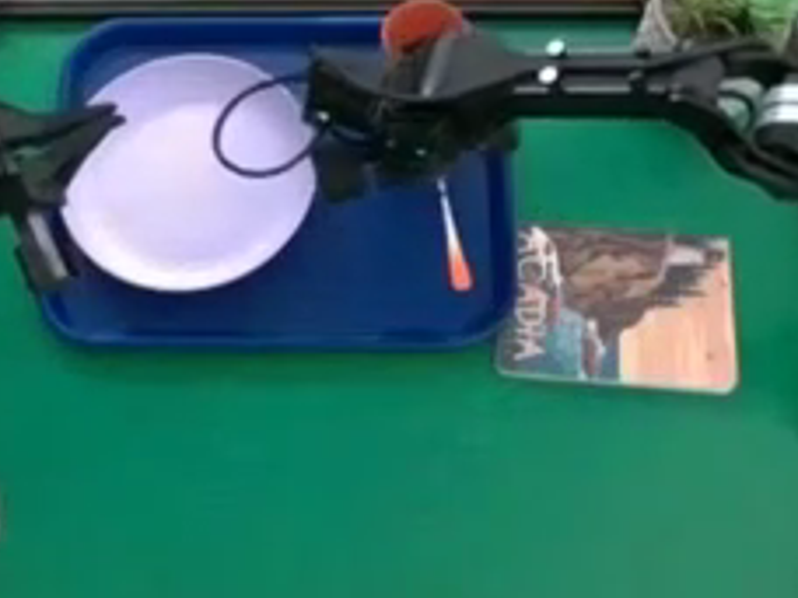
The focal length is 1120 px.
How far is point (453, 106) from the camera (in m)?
0.81
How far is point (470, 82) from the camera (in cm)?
80.1
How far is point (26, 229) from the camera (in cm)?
74.2
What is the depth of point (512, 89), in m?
0.79
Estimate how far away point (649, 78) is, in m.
0.76
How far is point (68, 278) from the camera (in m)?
0.73
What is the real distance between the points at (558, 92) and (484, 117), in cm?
6.1
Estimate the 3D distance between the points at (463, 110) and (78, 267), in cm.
29.4
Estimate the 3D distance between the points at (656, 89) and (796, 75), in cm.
10.5
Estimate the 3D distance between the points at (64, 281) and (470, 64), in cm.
32.2
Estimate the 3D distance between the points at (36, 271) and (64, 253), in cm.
5.7
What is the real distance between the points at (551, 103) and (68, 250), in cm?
35.3
